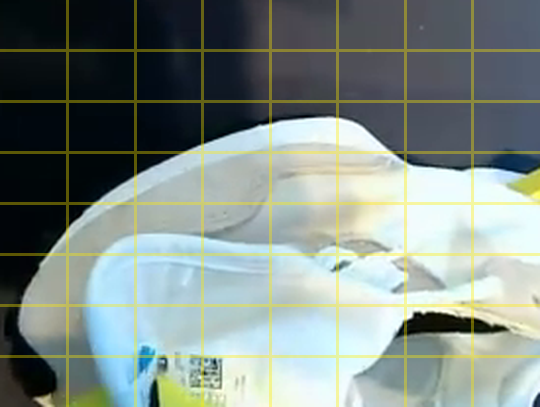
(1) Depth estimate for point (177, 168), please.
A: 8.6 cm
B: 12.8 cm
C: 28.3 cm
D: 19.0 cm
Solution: B: 12.8 cm
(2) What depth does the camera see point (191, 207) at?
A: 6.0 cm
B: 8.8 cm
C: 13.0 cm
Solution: C: 13.0 cm
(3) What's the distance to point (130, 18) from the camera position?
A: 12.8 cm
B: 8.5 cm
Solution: A: 12.8 cm
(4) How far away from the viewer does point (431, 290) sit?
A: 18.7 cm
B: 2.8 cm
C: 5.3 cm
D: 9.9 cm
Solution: A: 18.7 cm
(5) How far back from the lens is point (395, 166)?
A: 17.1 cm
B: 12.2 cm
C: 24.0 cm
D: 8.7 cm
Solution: A: 17.1 cm
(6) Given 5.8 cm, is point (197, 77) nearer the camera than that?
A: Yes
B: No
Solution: B: No
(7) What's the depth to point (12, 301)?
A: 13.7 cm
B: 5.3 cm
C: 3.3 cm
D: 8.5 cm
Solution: A: 13.7 cm
